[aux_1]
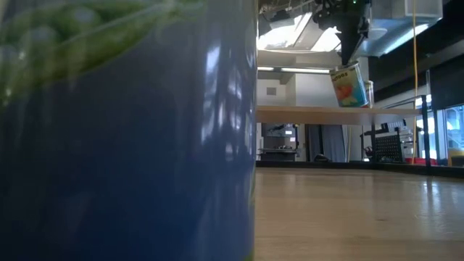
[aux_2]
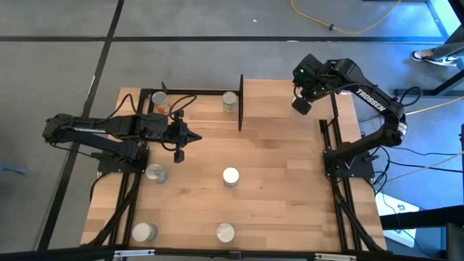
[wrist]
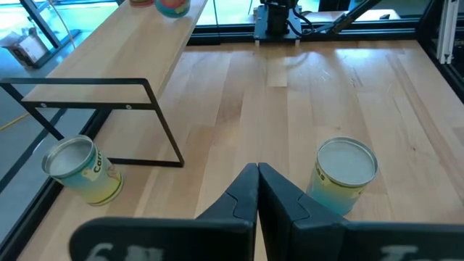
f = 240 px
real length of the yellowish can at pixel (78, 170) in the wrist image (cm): 11.4
